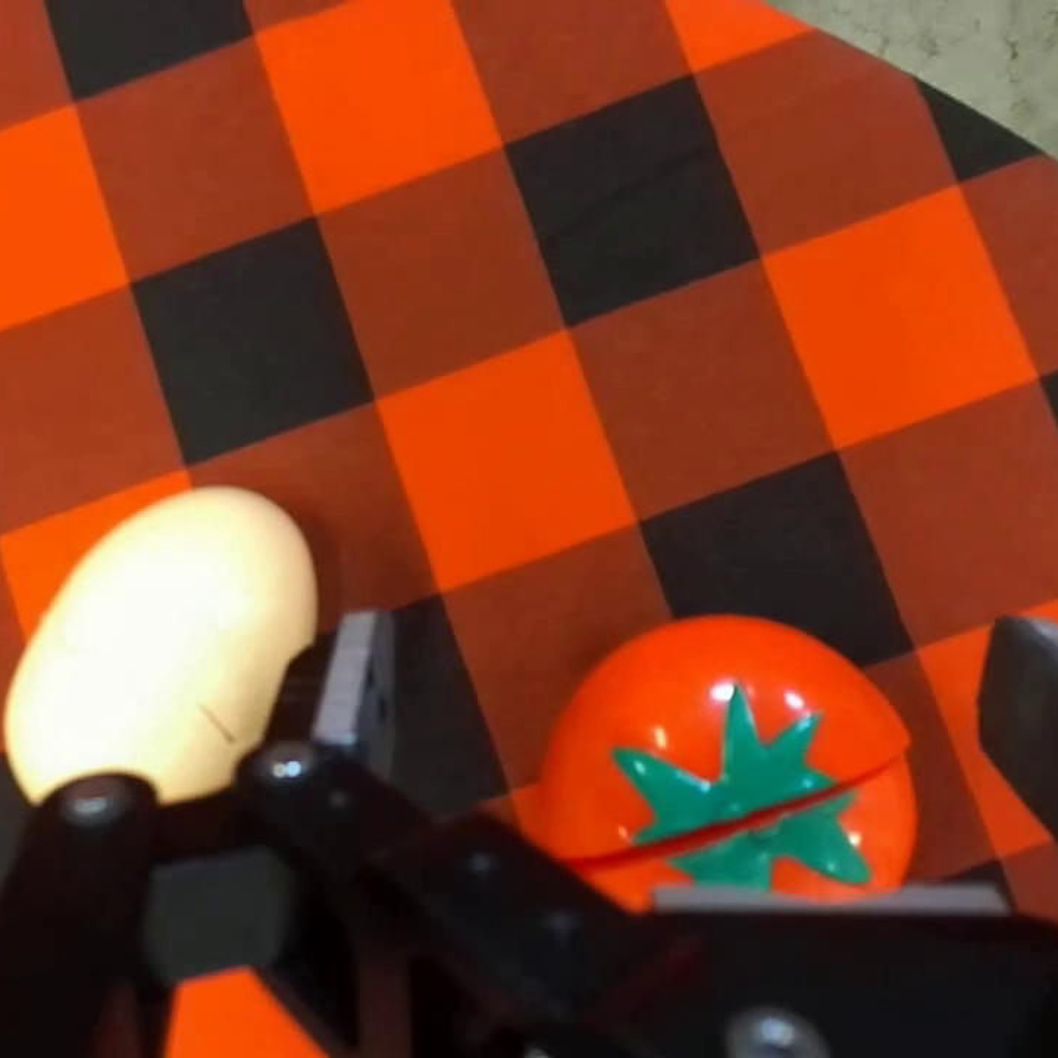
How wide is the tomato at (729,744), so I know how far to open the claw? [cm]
5.8 cm

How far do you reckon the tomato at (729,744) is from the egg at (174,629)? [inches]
3.7 in

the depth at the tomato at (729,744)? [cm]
16.9 cm

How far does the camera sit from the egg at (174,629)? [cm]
18.2 cm

